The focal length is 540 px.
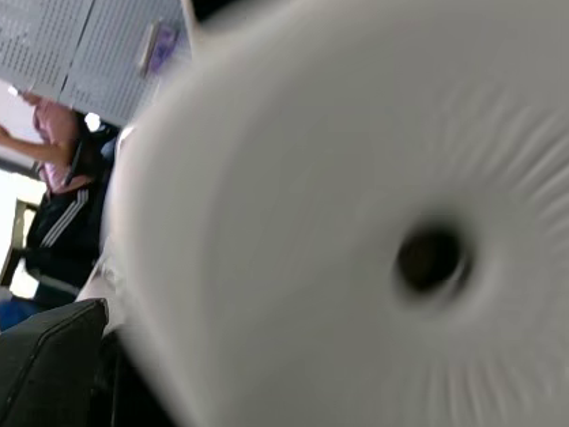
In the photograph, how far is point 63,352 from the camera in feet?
0.262

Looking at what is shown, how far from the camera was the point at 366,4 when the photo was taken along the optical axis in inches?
2.36

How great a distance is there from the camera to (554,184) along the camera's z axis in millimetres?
65

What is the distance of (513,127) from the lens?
0.064 meters

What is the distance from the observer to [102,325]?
102mm

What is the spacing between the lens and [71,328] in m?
0.086

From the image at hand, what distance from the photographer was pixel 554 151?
6.4 centimetres

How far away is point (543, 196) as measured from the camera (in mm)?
66
